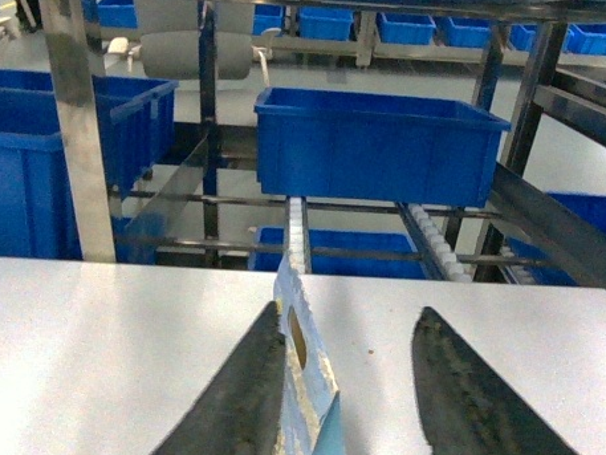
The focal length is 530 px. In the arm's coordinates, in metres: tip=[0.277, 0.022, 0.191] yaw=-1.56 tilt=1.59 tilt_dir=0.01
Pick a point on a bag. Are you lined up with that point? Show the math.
Bag: at (305, 364)
Spot straight below the gripper: below the image
Error right in the image ≈ -0.002 m
Error up in the image ≈ 0.148 m
Image right, in the arm's axes = (cos(yaw), sin(yaw)) = (cos(-1.56), sin(-1.56)) = (0.011, -1.000)
Image up, in the arm's axes = (-sin(yaw), cos(yaw)) = (1.000, 0.011)
Move = error right × image right + error up × image up = -0.002 × (0.011, -1.000) + 0.148 × (1.000, 0.011) = (0.148, 0.004) m
Goal = tip + move = (0.277, 0.022) + (0.148, 0.004) = (0.425, 0.026) m
Length of the move = √(0.148² + 0.004²) = 0.148 m
Lined up (within 0.02 m)? 0.148 ≥ 0.02, so no
